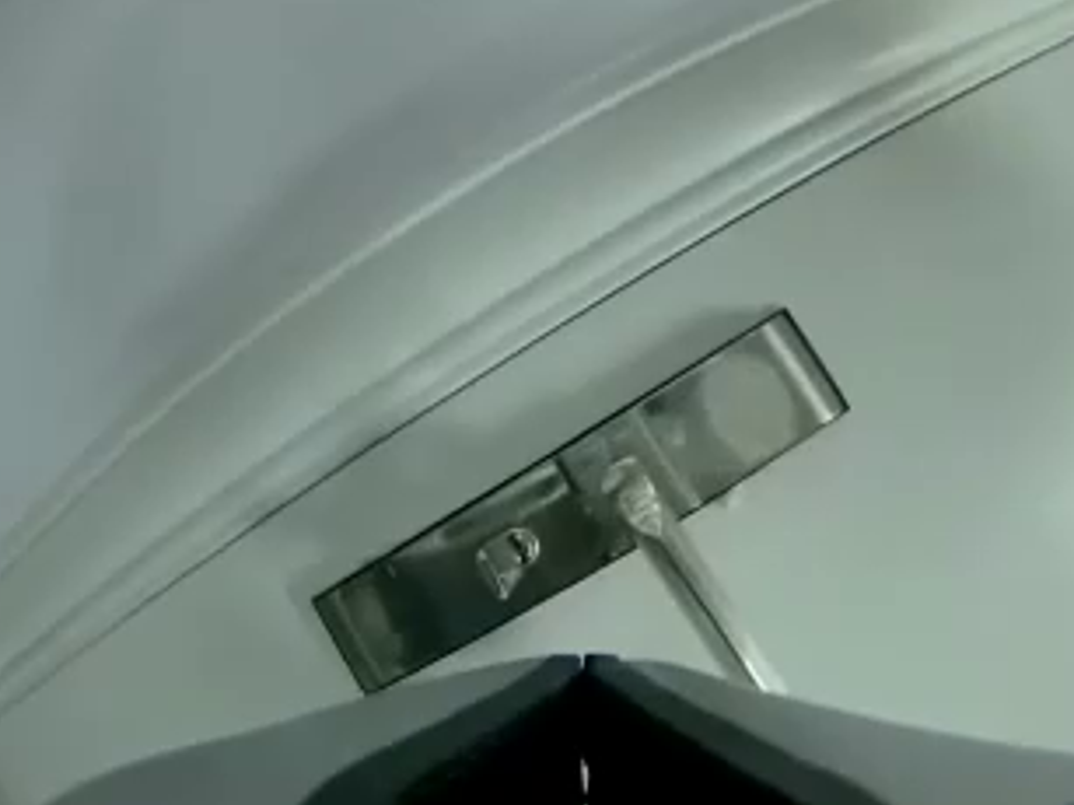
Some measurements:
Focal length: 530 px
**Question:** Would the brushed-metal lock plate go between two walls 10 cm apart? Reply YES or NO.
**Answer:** YES.

